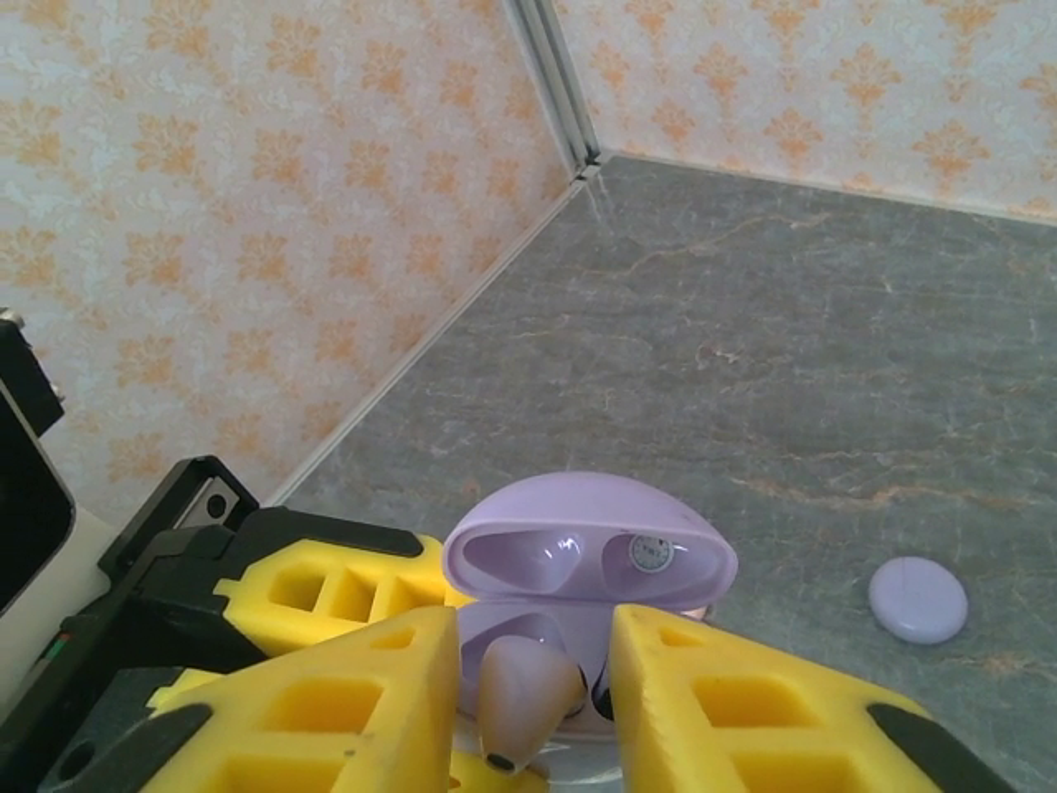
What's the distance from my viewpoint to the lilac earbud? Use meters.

about 0.094 m

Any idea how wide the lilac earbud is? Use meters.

about 0.017 m

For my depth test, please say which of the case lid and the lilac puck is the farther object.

the lilac puck

